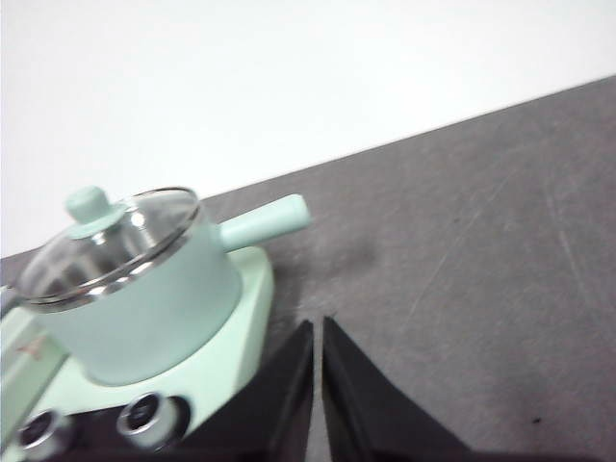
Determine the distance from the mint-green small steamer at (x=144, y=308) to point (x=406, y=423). 28.2 cm
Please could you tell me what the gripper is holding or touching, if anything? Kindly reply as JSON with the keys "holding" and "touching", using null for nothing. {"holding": null, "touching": null}
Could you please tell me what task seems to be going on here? It looks like a cooking-style task involving a mint-green lidded pot, though the exact step isn't clear.
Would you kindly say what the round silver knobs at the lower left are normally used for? Knobs like these are normally turned to adjust a setting, such as the heat of a burner.
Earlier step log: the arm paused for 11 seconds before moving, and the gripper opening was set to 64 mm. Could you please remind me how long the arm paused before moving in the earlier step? The arm paused for 11 seconds before moving.
